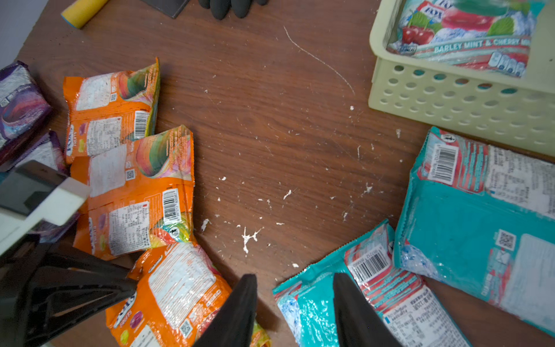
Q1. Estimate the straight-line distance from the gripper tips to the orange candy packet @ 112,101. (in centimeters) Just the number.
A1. 36.6

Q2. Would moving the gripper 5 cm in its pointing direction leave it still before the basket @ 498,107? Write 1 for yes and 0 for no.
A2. 1

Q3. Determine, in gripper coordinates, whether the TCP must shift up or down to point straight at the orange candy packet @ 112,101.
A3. up

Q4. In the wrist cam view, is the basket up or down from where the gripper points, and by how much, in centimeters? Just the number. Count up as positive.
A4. 6.3

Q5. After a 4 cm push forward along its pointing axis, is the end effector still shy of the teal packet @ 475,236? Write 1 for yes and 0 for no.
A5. 1

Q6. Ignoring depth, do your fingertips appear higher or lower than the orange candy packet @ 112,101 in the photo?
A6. lower

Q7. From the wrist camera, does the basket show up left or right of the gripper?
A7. right

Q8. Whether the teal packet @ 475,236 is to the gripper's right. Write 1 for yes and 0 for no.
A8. 1

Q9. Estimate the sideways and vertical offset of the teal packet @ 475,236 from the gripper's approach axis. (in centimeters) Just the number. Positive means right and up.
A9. (15.4, -2.5)

